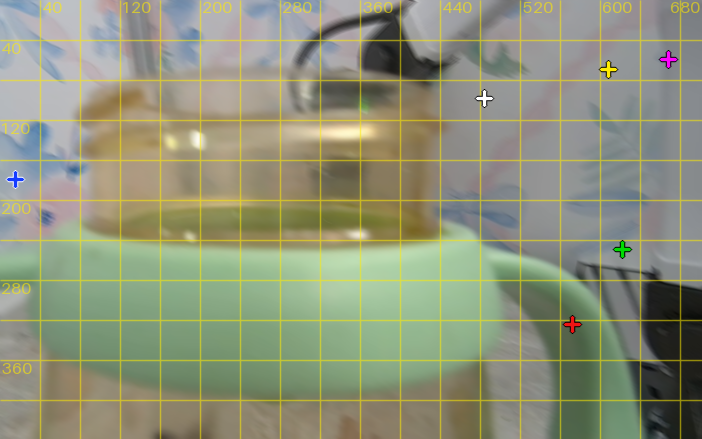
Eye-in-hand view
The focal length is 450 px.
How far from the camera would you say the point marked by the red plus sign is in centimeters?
By my estimate, the point marked by the red plus sign is 7.7 centimeters from the camera.

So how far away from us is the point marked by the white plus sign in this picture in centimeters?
In camera coordinates, the point marked by the white plus sign has a depth of 65.5 centimeters.

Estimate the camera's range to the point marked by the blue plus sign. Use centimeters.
Measured from the camera, the point marked by the blue plus sign is 57.2 centimeters away.

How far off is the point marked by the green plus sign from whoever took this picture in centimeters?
The depth at the point marked by the green plus sign is 67.5 centimeters.

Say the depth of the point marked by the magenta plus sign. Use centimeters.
Along the camera's viewing axis, the point marked by the magenta plus sign is 33.4 centimeters out.

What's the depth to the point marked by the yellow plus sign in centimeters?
The point marked by the yellow plus sign sits 60.4 centimeters from the camera.

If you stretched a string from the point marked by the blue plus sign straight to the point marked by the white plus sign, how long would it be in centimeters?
A string stretched from the point marked by the blue plus sign to the point marked by the white plus sign would measure 67.0 centimeters.

